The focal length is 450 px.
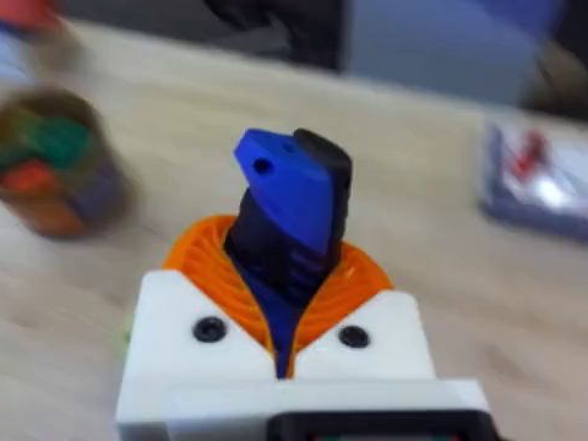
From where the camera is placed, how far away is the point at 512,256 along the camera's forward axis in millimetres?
536

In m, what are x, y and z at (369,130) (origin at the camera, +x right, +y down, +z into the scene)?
(0.108, -0.130, 0.650)

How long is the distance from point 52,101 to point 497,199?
526 millimetres

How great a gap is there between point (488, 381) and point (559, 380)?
7.0cm

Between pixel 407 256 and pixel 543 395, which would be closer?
pixel 543 395

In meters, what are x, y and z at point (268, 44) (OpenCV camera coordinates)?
(-0.083, -0.577, 1.458)

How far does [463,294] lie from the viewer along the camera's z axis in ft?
1.644

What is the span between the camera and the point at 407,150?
0.630 meters

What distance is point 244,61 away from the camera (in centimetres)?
73.0

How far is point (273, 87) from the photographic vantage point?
2.278ft

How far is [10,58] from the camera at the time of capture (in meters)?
0.613

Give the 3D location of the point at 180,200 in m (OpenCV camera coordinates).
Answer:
(-0.142, -0.025, 0.555)

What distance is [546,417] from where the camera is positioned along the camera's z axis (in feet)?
1.405

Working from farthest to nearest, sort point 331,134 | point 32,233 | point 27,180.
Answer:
point 331,134 → point 32,233 → point 27,180

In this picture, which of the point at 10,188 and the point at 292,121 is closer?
the point at 10,188

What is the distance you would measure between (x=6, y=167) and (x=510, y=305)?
22.31 inches

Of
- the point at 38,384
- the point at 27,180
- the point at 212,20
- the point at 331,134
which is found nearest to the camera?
the point at 38,384

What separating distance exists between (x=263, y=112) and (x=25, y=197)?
349 mm

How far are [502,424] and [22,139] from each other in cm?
57.1

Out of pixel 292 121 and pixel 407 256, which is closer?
pixel 407 256

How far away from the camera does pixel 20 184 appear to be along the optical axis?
45.9 centimetres

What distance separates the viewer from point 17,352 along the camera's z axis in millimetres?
431

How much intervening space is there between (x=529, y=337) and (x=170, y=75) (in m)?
0.604
